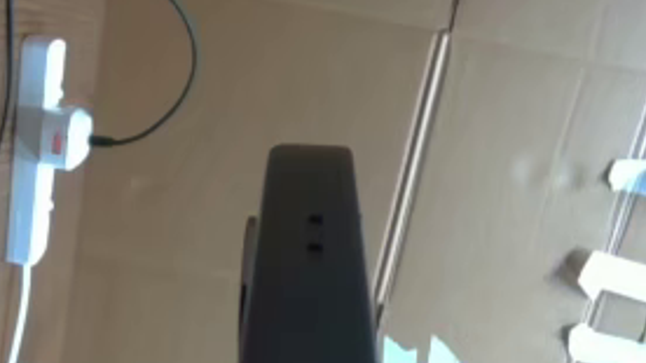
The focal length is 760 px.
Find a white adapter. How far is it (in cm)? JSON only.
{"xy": [52, 129], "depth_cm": 65.3}
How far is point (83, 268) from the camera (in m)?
1.076
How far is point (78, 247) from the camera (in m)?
1.065
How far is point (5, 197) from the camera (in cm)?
66.6
